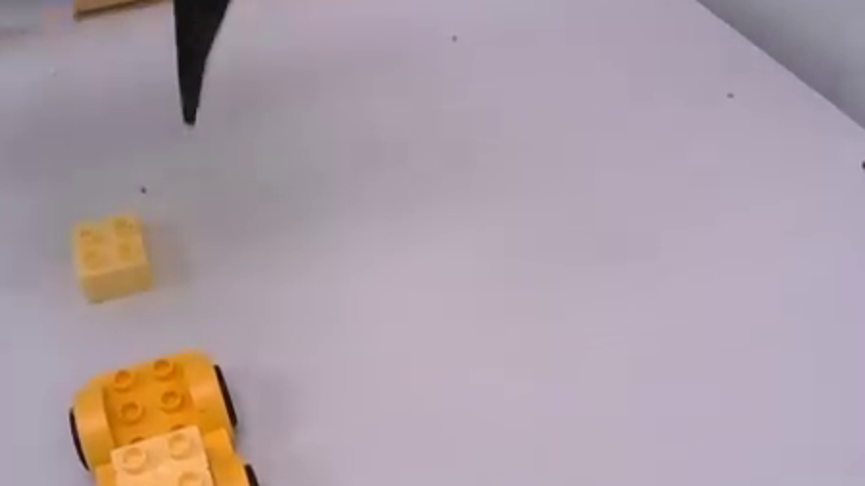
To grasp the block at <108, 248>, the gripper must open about 3.3 cm.
